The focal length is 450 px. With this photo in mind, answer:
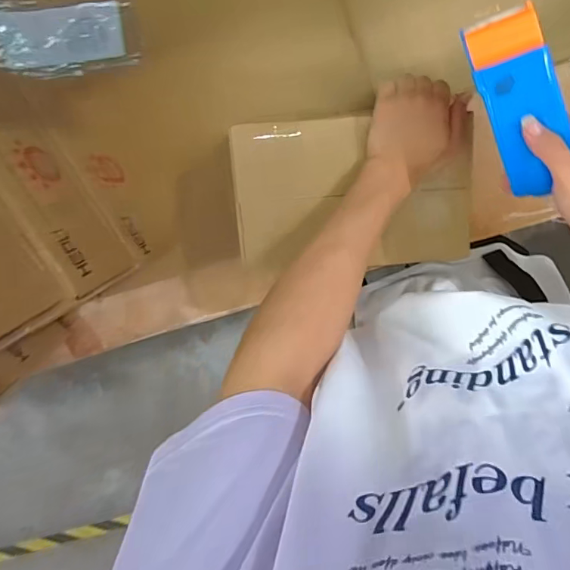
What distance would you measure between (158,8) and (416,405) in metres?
0.603

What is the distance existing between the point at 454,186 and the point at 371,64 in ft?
0.648

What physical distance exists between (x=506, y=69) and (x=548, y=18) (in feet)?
0.980

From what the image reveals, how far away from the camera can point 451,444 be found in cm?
25.7

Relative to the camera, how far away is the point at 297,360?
13.62 inches

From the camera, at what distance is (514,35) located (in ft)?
0.988

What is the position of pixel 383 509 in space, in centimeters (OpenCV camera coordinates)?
(5.3, 10.9, 25.1)

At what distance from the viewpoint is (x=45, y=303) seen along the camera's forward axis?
1.477 feet

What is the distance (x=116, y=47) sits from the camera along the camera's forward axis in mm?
604

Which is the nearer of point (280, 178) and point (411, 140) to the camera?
point (411, 140)

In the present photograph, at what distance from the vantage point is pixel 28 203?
458 mm

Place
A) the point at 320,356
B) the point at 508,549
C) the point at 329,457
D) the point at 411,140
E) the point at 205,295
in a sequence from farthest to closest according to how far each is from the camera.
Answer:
the point at 205,295 > the point at 411,140 > the point at 320,356 > the point at 329,457 > the point at 508,549

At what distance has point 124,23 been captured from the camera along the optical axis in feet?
1.943

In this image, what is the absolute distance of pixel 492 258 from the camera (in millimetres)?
514

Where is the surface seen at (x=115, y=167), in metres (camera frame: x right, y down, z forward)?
(-0.219, -0.164, 0.607)

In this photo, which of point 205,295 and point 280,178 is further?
point 205,295

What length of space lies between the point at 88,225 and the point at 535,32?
1.592ft

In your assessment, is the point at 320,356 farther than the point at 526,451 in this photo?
Yes

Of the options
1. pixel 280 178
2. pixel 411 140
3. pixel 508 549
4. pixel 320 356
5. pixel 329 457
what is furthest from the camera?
pixel 280 178

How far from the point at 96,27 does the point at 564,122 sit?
1.970 feet

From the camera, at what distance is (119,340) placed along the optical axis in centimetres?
78.3

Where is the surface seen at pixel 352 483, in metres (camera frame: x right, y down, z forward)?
(0.040, 0.102, 0.267)

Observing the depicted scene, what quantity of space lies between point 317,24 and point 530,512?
2.109 ft
